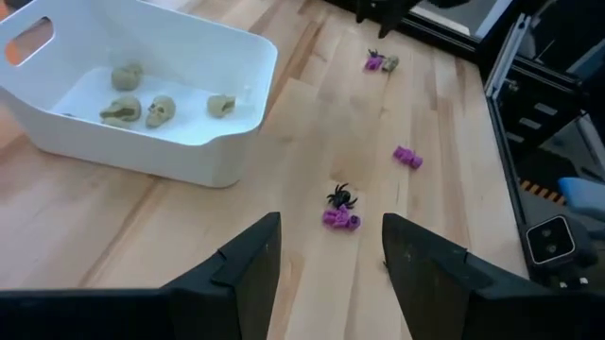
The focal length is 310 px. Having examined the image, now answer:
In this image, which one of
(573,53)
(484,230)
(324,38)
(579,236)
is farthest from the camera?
(573,53)

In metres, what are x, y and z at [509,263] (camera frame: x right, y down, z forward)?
(0.214, 0.095, 0.317)

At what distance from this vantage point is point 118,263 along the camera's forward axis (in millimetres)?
217

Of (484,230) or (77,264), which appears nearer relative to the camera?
(77,264)

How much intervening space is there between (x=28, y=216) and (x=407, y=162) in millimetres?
355

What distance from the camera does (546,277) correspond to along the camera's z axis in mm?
302

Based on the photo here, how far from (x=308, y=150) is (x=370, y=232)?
0.11 meters

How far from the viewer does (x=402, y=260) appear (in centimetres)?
8.8

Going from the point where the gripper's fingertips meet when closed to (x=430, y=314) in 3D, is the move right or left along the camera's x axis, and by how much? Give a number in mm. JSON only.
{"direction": "right", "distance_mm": 20}

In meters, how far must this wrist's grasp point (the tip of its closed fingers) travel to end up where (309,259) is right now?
0.16

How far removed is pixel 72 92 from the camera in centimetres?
28.8

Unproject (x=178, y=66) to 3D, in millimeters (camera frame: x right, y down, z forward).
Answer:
(-134, -112, 321)

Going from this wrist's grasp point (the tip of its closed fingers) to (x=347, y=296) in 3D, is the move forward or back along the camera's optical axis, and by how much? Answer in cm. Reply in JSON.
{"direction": "forward", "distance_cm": 13.9}

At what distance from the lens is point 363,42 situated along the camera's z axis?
1.720 feet

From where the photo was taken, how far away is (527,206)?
0.38 m

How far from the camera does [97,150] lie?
24.0 centimetres

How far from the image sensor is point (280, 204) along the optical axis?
0.28 m

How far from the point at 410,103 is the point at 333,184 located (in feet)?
0.71

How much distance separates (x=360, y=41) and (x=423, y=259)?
518 millimetres

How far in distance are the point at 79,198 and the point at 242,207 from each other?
0.13 m

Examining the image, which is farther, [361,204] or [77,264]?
[361,204]

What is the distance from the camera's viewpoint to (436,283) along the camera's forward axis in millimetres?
71

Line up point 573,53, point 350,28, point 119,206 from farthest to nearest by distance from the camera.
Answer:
1. point 573,53
2. point 350,28
3. point 119,206

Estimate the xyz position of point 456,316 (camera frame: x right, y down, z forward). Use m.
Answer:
(0.032, 0.030, 0.064)

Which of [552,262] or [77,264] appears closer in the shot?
[77,264]

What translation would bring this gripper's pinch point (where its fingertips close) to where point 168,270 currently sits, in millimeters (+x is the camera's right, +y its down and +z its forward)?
(-110, 53, 114)

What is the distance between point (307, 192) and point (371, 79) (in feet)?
0.80
